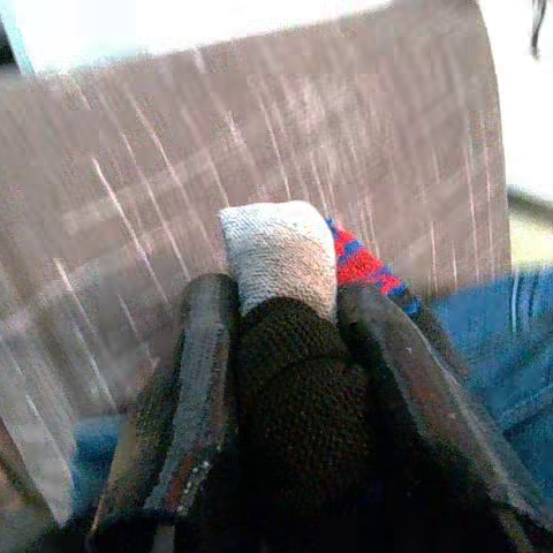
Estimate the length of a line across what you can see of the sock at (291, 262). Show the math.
Physical size ≈ 2.1 cm
Endpoints: (230, 265), (335, 260)
Apparent size = sqrt((335 - 230)^2 + (265 - 260)^2) = 105 px
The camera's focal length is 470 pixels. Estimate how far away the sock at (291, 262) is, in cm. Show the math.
Distance from the camera = focal length * physical size / apparent size = 470 * 2.1 / 105 = 9.4 cm
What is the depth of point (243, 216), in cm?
9.6
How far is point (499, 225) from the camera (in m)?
0.321
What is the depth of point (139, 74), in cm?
20.6
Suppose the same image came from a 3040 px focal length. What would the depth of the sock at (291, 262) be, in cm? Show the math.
Distance from the camera = focal length * physical size / apparent size = 3040 * 2.1 / 105 = 60.8 cm
